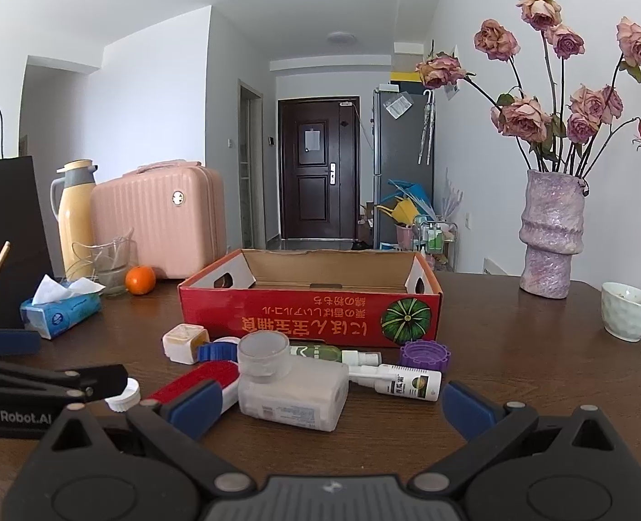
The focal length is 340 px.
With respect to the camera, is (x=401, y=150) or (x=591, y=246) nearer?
(x=591, y=246)

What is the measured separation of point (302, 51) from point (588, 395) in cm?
469.0

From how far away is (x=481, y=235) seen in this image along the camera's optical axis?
1.599m

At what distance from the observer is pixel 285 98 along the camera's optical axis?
4541 mm

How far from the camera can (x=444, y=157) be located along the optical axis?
8.180 feet

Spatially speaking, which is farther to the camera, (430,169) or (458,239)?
(430,169)

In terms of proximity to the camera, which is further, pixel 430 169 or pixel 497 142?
pixel 430 169

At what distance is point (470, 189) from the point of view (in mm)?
1818

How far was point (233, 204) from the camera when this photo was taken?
349.4cm

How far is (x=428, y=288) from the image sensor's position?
427 mm

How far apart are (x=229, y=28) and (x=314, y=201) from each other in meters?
2.740

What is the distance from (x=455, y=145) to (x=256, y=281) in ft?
6.674

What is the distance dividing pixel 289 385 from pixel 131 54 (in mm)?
3731

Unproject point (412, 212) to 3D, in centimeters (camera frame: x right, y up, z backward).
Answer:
(71.7, 38.3, -257.9)

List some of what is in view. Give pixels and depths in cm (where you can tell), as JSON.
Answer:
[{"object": "translucent bottle", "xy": [292, 393], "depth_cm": 25.0}, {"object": "black bag", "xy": [5, 229]}, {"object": "red-and-white lint brush", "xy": [196, 380]}, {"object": "open red cardboard box", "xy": [310, 316], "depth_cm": 39.2}, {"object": "purple cap", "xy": [425, 354], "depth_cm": 33.5}, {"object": "small cup", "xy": [628, 311]}]

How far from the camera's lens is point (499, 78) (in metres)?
1.209

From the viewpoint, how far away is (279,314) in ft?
1.303

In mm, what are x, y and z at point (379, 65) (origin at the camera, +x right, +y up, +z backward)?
(755, 2681, -4020)
